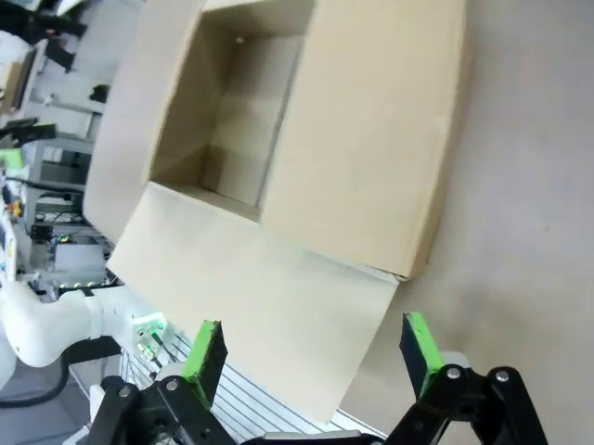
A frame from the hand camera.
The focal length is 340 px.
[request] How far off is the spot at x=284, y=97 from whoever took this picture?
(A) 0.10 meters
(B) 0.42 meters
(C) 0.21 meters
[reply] (B) 0.42 meters
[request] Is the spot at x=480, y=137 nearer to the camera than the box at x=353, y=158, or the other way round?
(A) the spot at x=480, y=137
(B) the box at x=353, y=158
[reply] (B) the box at x=353, y=158
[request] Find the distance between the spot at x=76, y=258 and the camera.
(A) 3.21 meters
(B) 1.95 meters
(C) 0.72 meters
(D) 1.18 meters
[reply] (B) 1.95 meters
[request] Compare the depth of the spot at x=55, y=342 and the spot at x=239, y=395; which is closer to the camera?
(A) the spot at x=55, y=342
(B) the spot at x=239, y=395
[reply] (A) the spot at x=55, y=342
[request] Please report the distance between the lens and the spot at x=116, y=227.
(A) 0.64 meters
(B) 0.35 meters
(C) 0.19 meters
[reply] (A) 0.64 meters
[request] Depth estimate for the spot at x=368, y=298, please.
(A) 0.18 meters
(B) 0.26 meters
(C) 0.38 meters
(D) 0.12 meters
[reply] (B) 0.26 meters
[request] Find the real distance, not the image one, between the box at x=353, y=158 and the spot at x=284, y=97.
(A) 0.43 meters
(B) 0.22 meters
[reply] (B) 0.22 meters
